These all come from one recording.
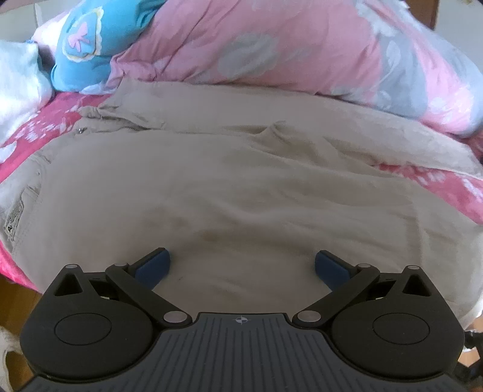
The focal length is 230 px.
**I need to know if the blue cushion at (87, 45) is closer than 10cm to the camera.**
no

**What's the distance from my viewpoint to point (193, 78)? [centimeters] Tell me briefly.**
Estimated at 39.0cm.

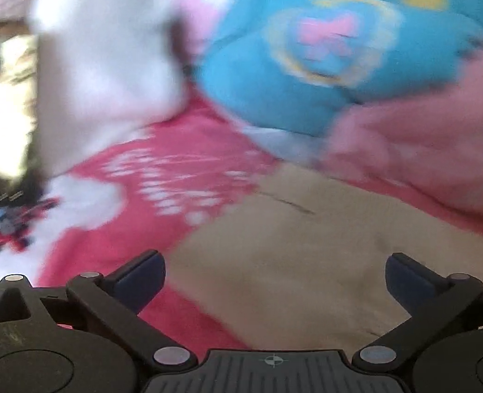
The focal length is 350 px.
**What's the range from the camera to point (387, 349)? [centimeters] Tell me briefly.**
Maybe 6.3cm.

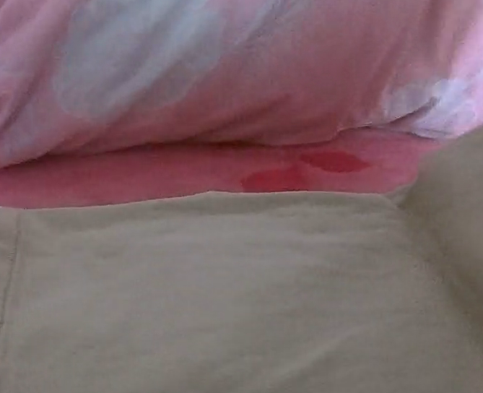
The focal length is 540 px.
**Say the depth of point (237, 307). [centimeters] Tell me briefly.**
18.2cm.

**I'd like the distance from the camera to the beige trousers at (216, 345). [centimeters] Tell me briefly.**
Maybe 16.6cm.

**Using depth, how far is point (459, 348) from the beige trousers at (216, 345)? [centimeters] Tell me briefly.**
About 8.1cm, straight-line.

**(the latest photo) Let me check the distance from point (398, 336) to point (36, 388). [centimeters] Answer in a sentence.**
It comes to 11.8cm.

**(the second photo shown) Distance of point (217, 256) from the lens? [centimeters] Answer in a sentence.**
The camera is 21.9cm from point (217, 256).

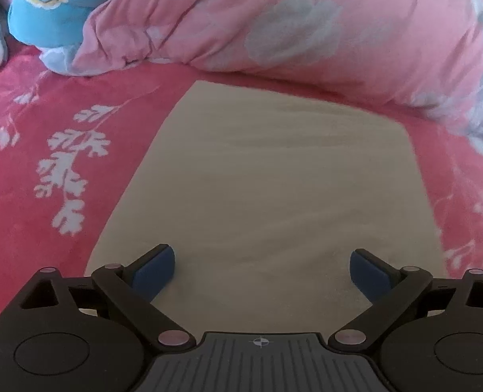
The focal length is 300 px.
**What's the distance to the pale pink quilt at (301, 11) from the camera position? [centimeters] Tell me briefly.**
About 27.0cm from the camera.

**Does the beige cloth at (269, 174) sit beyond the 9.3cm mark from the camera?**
yes

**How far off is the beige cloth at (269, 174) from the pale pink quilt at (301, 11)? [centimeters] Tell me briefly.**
Straight line: 19.5cm.

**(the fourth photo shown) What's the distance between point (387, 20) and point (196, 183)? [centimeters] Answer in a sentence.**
It's about 27.3cm.

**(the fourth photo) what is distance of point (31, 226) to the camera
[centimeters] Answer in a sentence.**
I'd estimate 19.6cm.

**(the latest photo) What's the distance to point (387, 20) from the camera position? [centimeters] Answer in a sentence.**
I'd say 26.1cm.

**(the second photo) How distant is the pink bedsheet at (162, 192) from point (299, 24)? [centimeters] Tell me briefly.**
Just about 19.4cm.

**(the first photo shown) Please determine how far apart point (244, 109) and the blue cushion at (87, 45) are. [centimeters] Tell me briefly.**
Just about 31.2cm.

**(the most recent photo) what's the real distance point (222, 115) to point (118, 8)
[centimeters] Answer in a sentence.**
My estimate is 21.5cm.

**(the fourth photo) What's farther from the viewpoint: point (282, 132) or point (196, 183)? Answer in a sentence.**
Point (282, 132) is further.

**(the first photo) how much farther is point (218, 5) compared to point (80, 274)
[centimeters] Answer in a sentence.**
That's about 19.0cm.

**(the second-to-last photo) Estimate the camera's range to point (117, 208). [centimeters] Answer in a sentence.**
It's roughly 22.9cm from the lens.

